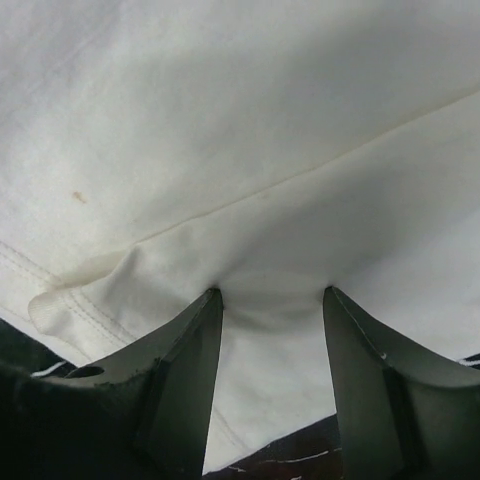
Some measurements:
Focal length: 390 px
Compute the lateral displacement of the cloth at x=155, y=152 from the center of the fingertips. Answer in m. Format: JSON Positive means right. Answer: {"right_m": -0.033}
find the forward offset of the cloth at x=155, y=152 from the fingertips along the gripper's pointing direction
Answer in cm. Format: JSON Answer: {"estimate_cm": 1.4}
